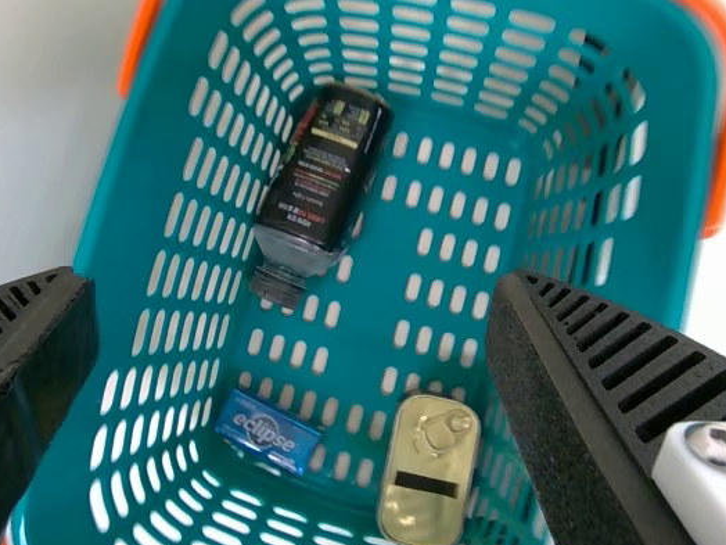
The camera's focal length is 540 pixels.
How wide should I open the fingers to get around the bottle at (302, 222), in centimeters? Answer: About 5.9 centimeters
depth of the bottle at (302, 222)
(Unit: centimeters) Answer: About 37.4 centimeters
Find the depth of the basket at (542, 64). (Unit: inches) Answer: About 13.1 inches
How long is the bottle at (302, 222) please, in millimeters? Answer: About 163 millimeters
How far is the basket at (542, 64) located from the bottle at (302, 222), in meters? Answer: About 0.183 meters
